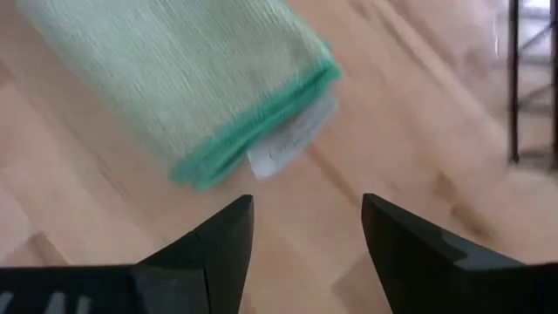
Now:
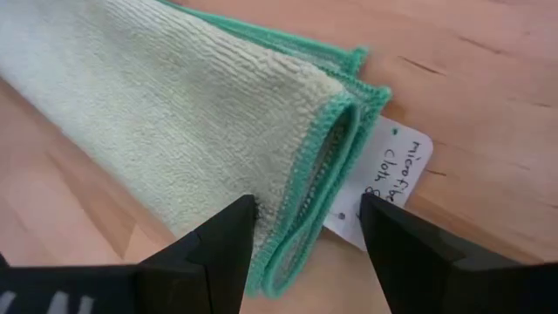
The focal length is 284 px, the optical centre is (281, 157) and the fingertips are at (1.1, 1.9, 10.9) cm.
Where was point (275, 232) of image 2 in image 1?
[230, 126]
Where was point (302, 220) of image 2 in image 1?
[249, 129]
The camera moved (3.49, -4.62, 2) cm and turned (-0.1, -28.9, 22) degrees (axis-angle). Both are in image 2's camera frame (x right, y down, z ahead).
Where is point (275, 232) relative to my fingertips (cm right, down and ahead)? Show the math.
Same point in image 1: (230, 126)
Lens distortion: small
Corrected for the turn = (230, 126) rotated by (0.1, 28.9, -22) degrees = (365, 118)
Parallax in y = 118 - 232 = -114 px
Pixels from centre = 118 - 157 = -39 px
Depth = (focal length · move down - pixels from centre · move ahead) / parallax = (284 · (-4.62) - (-39) · 2) / (-114) = (-1312.08 - (-78)) / (-114) = -1234.08 / (-114) = 10.8 cm
Right of the camera = (x - centre x) · depth / focal length = (275 - 281) · 10.8 / 284 = -0.2 cm
Down from the camera = (y - centre y) · depth / focal length = (232 - 157) · 10.8 / 284 = 2.9 cm
From the fingertips = (right, down, depth) - fingertips = (-0.2, 2.9, 10.8) - (1.1, 1.9, 10.9) = (-1.3, 1.0, -0.1) cm
Between the fingers? yes
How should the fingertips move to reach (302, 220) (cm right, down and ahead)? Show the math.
Same point in image 1: (249, 129)
Lens distortion: small
Corrected for the turn = (249, 129) rotated by (0.1, 28.9, -22) degrees = (385, 113)
Parallax in y = 113 - 220 = -107 px
Pixels from centre = 113 - 157 = -44 px
Depth = (focal length · move down - pixels from centre · move ahead) / parallax = (284 · (-4.62) - (-44) · 2) / (-107) = (-1312.08 - (-88)) / (-107) = -1224.08 / (-107) = 11.4 cm
Right of the camera = (x - centre x) · depth / focal length = (302 - 281) · 11.4 / 284 = 0.8 cm
Down from the camera = (y - centre y) · depth / focal length = (220 - 157) · 11.4 / 284 = 2.5 cm
From the fingertips = (right, down, depth) - fingertips = (0.8, 2.5, 11.4) - (1.1, 1.9, 10.9) = (-0.3, 0.6, 0.5) cm
Between the fingers? yes
